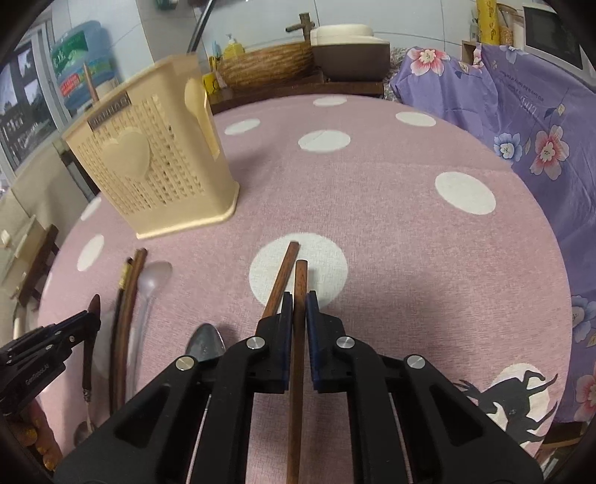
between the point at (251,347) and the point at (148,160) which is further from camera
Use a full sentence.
Out of the point at (251,347) and the point at (148,160), the one further from the camera is the point at (148,160).
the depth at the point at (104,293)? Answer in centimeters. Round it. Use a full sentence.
From the lens, the point at (104,293) is about 18 centimetres away.
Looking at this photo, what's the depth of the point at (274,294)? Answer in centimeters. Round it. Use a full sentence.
The point at (274,294) is at a depth of 15 centimetres.
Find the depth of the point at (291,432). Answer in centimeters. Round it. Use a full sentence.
The point at (291,432) appears at a camera distance of 8 centimetres.
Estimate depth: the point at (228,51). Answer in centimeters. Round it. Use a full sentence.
The photo places the point at (228,51) at a depth of 77 centimetres.
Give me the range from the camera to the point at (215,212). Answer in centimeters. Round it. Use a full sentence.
Measured from the camera, the point at (215,212) is 21 centimetres away.
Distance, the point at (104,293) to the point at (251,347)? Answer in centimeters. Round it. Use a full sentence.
The actual distance between the point at (104,293) and the point at (251,347) is close to 23 centimetres.
